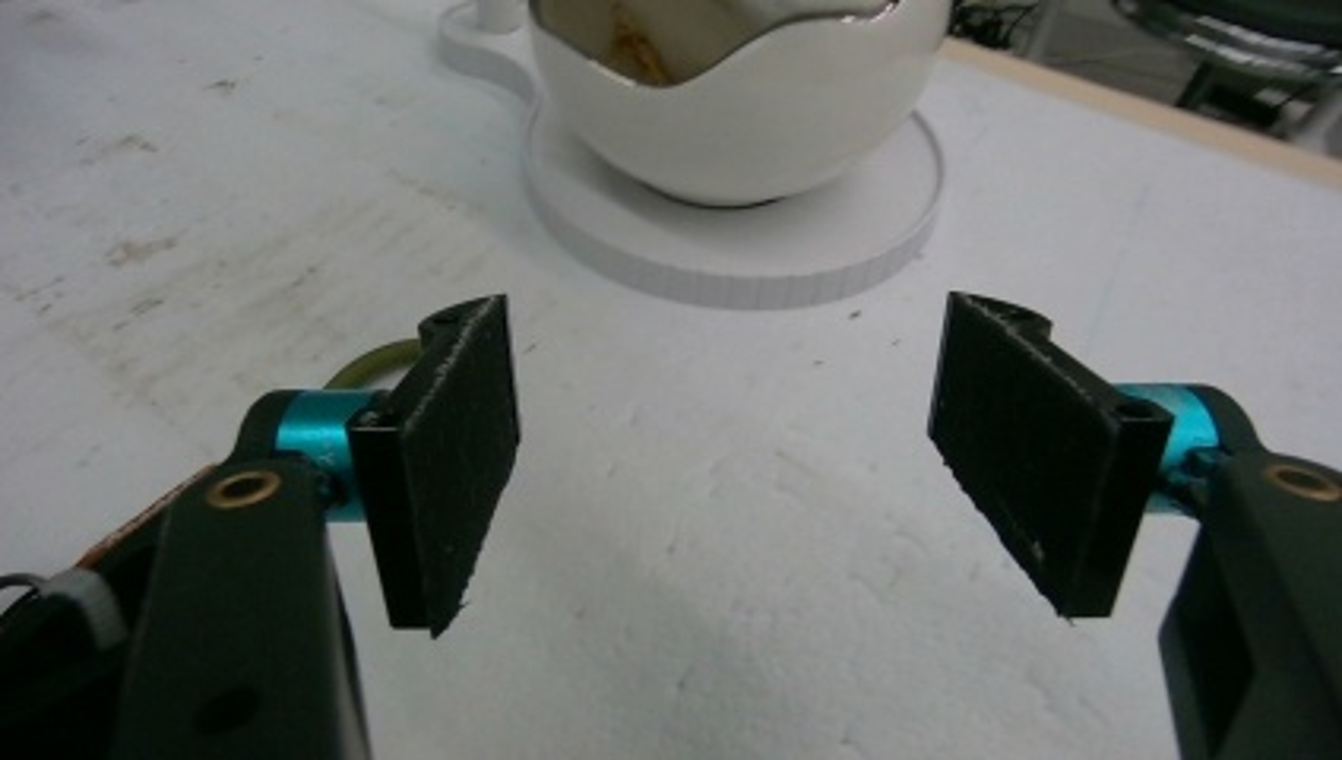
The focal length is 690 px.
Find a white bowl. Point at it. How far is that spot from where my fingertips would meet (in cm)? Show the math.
Where the fingertips would meet: at (724, 419), depth ≈ 11.2 cm
White bowl: at (799, 87), depth ≈ 18.3 cm
Forward = object depth − fingertip depth = 18.3 − 11.2 = 7.1 cm
Right of the fingertips ≈ 2.6 cm
Down from the fingertips ≈ -8.4 cm
Distance = √(forward² + right² + down²) = √(7.1² + 2.6² + (-8.4)²) = 11.3 cm
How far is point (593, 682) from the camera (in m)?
0.155
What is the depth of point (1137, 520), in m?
0.078
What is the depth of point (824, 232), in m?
0.242
